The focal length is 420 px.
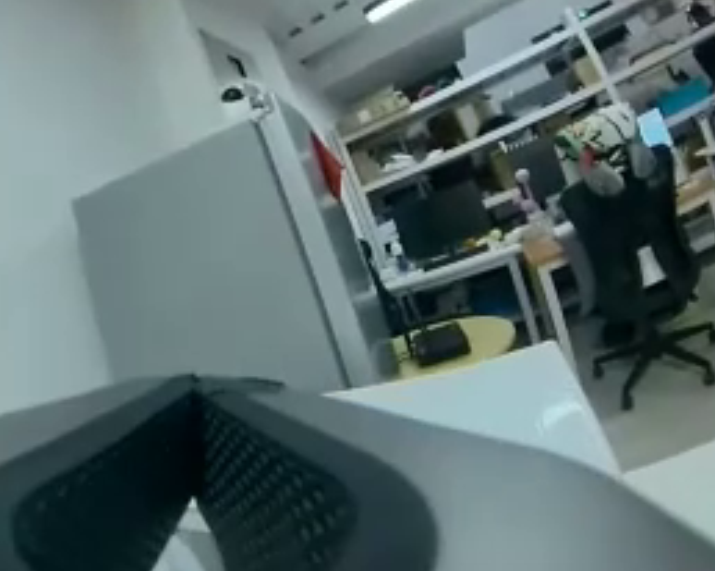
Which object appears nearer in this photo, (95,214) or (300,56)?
(95,214)

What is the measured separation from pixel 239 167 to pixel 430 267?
7.832 ft

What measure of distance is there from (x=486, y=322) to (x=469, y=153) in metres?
2.049

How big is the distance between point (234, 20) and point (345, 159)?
174.3 centimetres

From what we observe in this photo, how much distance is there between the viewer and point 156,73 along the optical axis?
1.367 meters

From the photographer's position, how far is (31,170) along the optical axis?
0.800m

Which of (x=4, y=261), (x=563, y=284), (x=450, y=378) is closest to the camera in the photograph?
(x=450, y=378)

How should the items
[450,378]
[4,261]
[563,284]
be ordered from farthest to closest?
[563,284] > [4,261] > [450,378]

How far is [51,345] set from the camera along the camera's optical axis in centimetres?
79.5

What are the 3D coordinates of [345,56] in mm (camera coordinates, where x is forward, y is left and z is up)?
(3559, 7, 2049)

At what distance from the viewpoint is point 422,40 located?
11.350 feet

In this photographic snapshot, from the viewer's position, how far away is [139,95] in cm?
125.9

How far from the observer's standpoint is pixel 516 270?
2.622m

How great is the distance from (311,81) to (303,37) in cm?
44.7

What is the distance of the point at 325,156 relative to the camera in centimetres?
91.7

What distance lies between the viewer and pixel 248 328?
2.599 ft

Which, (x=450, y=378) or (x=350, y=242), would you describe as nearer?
(x=450, y=378)

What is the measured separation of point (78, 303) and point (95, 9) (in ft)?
3.707

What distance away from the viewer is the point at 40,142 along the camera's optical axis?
32.74 inches

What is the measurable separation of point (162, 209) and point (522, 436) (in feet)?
2.312

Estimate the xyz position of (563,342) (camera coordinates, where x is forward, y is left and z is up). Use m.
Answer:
(2.185, -1.008, -0.298)

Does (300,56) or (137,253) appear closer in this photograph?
(137,253)

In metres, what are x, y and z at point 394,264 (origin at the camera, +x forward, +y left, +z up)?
(3.242, -0.273, 0.148)
